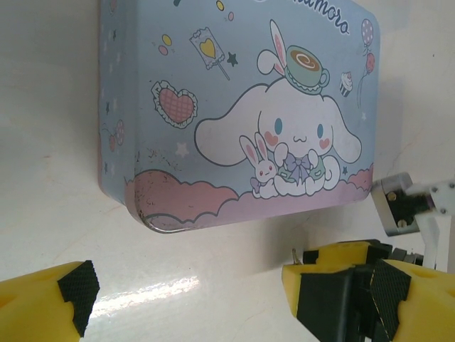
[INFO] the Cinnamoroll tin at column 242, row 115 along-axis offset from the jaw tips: 5.6cm
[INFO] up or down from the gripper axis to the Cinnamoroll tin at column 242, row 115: up
